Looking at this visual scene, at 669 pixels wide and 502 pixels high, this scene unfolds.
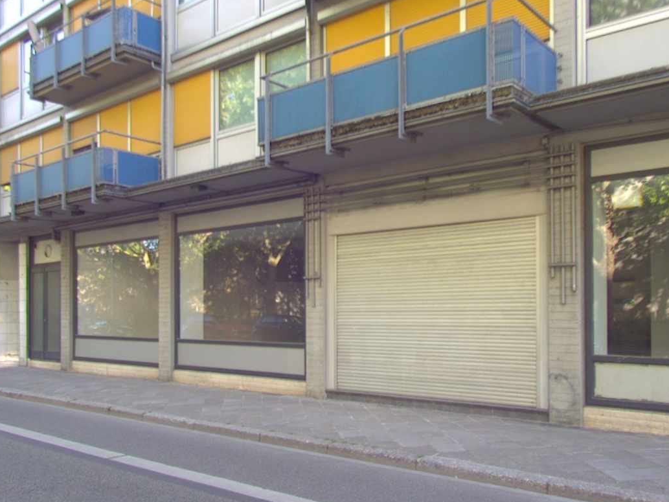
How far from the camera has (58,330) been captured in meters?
15.8

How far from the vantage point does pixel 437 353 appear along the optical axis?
9.18 metres

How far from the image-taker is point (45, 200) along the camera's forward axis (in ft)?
44.5

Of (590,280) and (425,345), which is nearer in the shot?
(590,280)

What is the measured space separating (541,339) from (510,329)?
42 centimetres

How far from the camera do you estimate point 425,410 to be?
9.18 metres

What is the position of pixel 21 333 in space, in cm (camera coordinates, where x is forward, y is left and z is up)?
(1669, 839, -213)

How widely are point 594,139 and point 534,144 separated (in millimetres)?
715

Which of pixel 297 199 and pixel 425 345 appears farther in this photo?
pixel 297 199

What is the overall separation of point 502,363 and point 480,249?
4.93 feet

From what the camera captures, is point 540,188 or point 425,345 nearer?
point 540,188

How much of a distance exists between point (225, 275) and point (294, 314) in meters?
3.32

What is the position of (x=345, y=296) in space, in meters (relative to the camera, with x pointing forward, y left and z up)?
(10.25, -0.16, -0.71)

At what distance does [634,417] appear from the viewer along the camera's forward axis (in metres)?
7.57

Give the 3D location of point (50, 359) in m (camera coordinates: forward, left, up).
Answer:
(15.76, 7.17, -2.65)

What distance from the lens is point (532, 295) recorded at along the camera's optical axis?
27.7ft

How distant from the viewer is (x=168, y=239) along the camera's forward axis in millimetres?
12999

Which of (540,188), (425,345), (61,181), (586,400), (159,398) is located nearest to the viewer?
(586,400)

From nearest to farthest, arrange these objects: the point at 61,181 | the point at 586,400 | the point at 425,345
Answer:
the point at 586,400 < the point at 425,345 < the point at 61,181

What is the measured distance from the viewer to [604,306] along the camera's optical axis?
8.37 m

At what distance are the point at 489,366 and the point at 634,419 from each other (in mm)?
1849

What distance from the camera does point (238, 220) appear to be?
468 inches

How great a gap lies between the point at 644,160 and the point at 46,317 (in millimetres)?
14018
